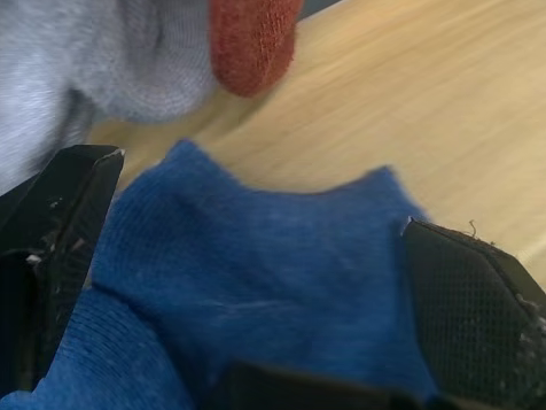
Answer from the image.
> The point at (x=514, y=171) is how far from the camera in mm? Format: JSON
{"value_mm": 130}
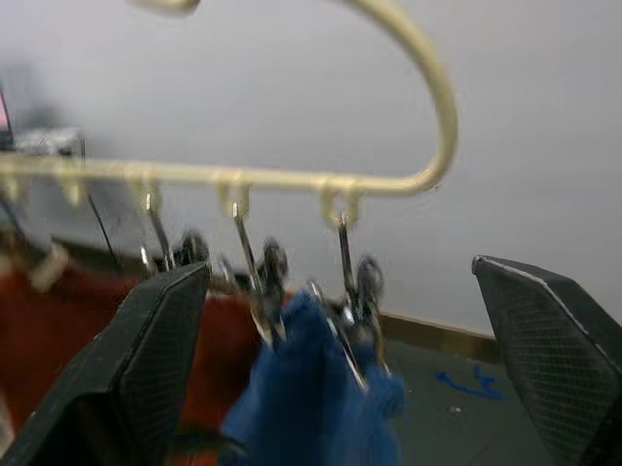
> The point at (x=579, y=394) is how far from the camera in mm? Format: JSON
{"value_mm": 65}
